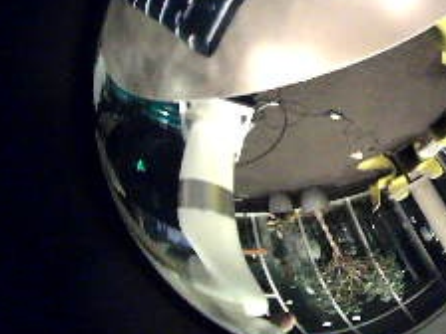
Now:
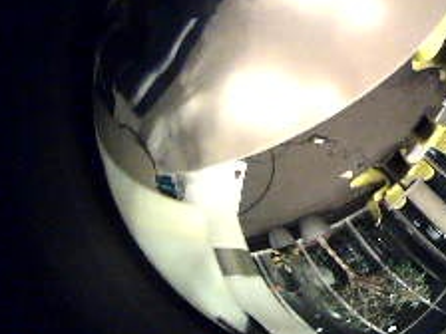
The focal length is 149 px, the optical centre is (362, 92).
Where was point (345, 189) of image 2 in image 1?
[352, 169]
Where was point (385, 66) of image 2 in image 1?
[397, 31]
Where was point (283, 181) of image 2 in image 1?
[295, 149]
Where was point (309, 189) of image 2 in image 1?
[318, 162]
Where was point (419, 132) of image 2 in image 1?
[436, 129]
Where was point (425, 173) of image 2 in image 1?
[433, 171]
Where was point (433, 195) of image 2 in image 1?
[435, 196]
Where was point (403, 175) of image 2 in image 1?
[411, 168]
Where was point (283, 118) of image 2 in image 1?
[287, 61]
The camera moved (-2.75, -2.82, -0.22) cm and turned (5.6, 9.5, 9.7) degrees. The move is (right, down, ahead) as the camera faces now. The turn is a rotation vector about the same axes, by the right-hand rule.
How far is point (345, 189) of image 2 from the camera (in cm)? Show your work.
Match in image 1: (352, 169)
Lens distortion: too large to triangulate
Depth by eye ≈ 228.9 cm
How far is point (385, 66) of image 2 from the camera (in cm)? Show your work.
Match in image 1: (397, 31)
Lens distortion: small
Without the rotation = (397, 31) rotated by (-5.6, -9.5, -9.7) degrees = (362, 46)
Disparity in x = 362 - 385 = -23 px
Pixels from centre = 362 - 362 = 0 px
Depth = (focal length × move right - pixels from centre × move ahead) / disparity = (149 × (-2.75) - 0 × (-0.22)) / (-23) = (-409.75 - 0) / (-23) = -409.75 / (-23) = 17.8 cm
